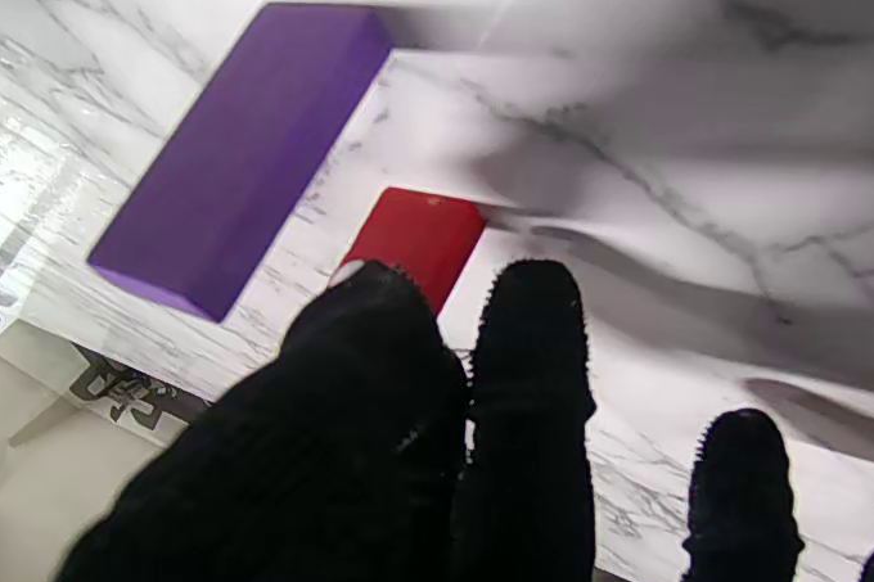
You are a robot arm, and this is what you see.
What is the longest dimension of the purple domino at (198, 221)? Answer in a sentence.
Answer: Tip to tip, the purple domino at (198, 221) measures about 43 millimeters.
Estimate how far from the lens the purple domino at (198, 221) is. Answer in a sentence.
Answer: The depth of the purple domino at (198, 221) is 79 millimeters.
